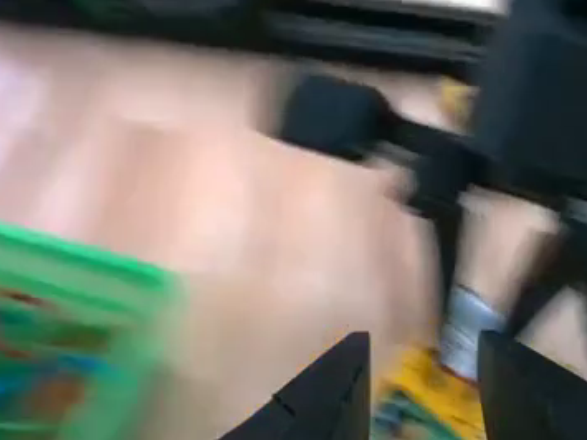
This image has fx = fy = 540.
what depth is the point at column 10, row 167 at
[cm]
approximately 32.8 cm
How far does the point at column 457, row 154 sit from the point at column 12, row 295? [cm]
approximately 20.9 cm
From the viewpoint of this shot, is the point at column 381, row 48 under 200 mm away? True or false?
false
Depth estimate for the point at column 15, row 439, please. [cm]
approximately 23.2 cm
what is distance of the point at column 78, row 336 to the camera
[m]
approximately 0.258 m
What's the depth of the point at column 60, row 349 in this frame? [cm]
approximately 25.3 cm
